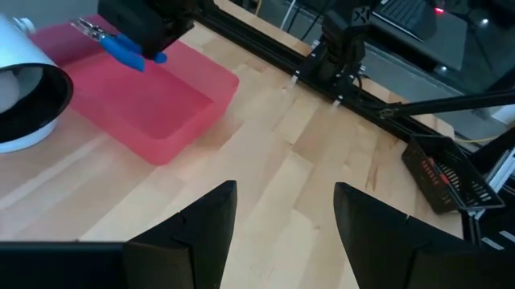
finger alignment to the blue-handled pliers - left by 7.2 inches; up by 2.6 inches
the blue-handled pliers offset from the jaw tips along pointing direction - 9.4 inches
